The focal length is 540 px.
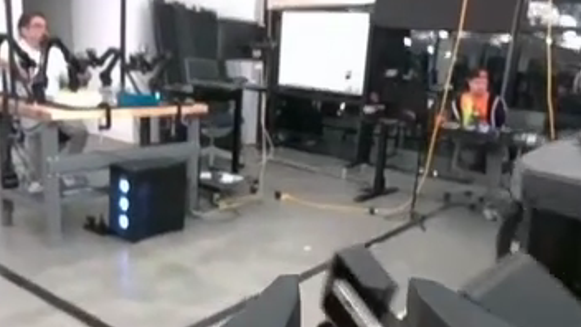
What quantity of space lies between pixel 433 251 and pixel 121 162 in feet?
6.75

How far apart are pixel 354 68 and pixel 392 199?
135.8 cm

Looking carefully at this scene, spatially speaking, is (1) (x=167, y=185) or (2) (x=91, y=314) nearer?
(2) (x=91, y=314)

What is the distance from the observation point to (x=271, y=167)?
5.45 metres

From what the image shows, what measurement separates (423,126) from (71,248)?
248.1 cm

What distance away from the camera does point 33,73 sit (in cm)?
310.9

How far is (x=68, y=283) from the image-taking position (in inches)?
105.16

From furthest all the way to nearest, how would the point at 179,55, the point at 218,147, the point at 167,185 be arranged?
1. the point at 218,147
2. the point at 179,55
3. the point at 167,185

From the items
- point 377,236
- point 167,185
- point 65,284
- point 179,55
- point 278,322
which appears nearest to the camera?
point 278,322

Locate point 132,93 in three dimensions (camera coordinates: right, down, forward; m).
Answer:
(-1.041, -0.457, 3.613)

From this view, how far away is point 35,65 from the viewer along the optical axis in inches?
121.81

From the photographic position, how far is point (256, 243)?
3399 millimetres

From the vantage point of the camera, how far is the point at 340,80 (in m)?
5.24

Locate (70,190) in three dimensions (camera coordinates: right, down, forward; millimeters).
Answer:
(-1361, 174, 3332)

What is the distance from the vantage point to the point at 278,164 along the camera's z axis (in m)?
5.54

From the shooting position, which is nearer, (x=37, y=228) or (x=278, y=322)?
(x=278, y=322)

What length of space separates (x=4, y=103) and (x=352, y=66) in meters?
3.08

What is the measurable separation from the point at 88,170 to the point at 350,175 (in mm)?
2684

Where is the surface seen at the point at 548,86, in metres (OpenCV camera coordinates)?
(1.928, -0.568, 3.978)

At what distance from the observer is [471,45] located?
4319 millimetres

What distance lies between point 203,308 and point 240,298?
0.20m

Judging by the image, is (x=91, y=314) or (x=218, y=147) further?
(x=218, y=147)

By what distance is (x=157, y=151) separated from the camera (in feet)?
11.75
